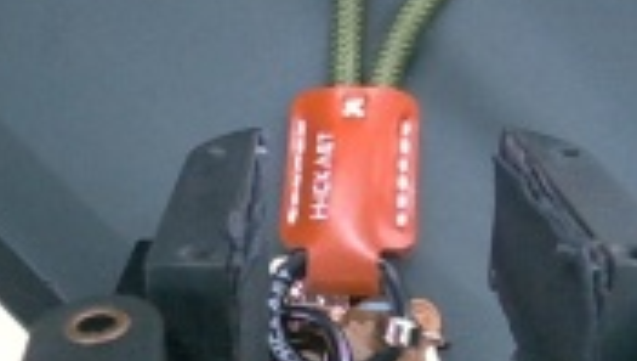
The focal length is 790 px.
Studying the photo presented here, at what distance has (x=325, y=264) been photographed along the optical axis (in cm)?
14.8

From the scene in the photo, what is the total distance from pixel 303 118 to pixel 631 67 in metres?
0.071

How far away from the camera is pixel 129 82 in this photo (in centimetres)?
17.2

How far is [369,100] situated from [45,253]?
2.93 inches

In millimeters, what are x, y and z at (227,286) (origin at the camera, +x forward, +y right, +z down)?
(74, -8, 10)

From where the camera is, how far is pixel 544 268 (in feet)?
0.280

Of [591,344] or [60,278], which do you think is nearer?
[591,344]

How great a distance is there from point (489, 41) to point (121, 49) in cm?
8.0

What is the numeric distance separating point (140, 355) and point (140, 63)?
0.115 metres

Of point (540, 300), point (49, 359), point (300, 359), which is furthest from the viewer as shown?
point (300, 359)

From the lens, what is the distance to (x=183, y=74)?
0.171 m

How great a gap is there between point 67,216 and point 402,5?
8.4cm

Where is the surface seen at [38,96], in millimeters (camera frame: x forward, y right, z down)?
(172, -61, -18)

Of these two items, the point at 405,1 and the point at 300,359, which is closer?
the point at 300,359

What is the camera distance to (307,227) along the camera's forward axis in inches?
5.93

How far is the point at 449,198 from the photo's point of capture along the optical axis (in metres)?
0.163

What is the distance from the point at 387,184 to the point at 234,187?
0.069 meters

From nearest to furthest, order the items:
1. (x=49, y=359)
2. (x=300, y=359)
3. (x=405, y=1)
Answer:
(x=49, y=359)
(x=300, y=359)
(x=405, y=1)

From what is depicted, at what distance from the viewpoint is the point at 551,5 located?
0.170 metres

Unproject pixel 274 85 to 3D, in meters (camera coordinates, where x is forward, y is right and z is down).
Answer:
(0.170, -0.009, -0.020)

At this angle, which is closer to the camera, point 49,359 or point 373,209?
point 49,359

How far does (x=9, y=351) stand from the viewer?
16.2 cm

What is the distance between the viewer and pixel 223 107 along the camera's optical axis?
0.170 m
